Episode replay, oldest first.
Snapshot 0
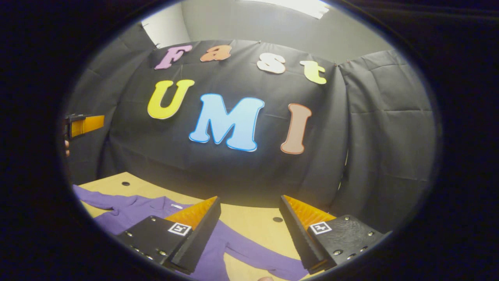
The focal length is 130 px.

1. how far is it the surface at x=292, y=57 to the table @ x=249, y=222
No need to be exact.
Somewhere around 1.17 m.
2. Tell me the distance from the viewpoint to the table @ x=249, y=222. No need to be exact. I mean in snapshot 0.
I'd say 0.44 m.
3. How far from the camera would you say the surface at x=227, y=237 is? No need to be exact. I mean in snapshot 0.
Maybe 0.30 m.
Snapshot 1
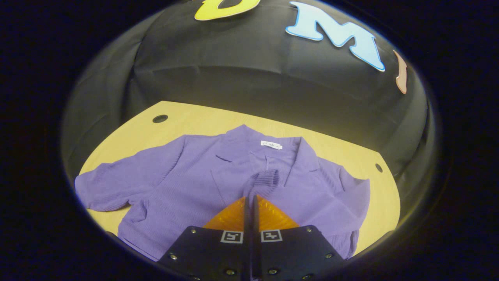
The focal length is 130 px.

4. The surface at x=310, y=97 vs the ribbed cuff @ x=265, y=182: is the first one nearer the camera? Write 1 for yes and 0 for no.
0
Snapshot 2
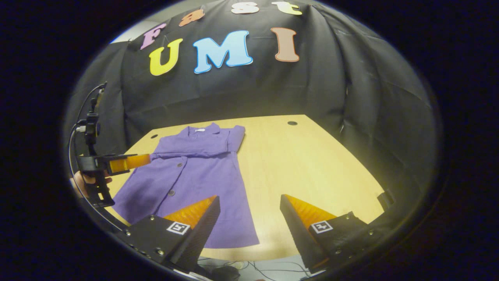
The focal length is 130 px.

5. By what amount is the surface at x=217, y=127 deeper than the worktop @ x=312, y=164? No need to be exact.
Just about 0.26 m.
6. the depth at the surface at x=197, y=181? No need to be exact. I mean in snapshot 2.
0.30 m.
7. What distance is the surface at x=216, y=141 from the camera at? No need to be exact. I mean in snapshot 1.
The surface at x=216, y=141 sits about 0.27 m away.
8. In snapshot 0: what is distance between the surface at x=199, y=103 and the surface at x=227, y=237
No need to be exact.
It comes to 0.69 m.
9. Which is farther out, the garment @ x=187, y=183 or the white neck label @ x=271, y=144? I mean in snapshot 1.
That would be the white neck label.
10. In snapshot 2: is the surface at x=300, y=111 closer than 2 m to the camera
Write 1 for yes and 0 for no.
1
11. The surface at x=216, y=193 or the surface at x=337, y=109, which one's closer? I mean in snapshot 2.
The surface at x=216, y=193 is closer to the camera.
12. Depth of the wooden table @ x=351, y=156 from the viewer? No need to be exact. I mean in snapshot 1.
Around 0.32 m.
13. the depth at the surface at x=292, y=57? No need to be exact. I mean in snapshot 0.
I'd estimate 0.66 m.
